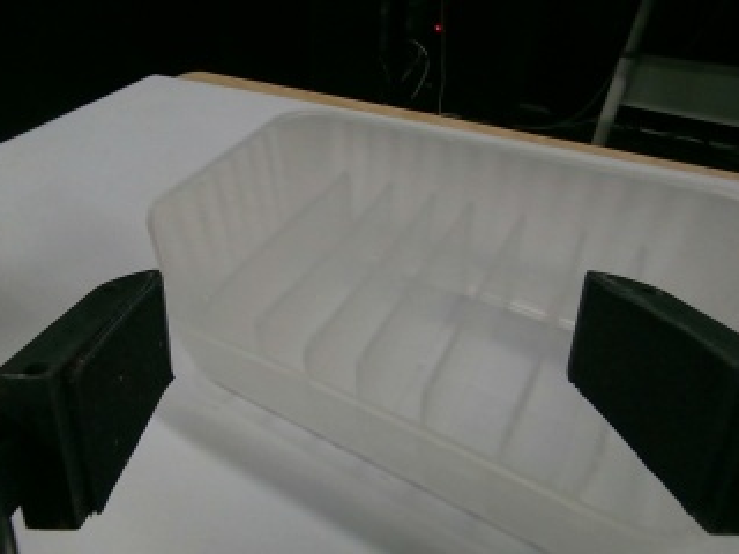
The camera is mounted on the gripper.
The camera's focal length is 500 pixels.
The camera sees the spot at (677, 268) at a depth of 24 centimeters.
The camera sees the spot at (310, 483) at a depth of 21 centimeters.
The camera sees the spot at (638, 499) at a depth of 21 centimeters.
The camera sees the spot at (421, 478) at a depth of 20 centimeters.
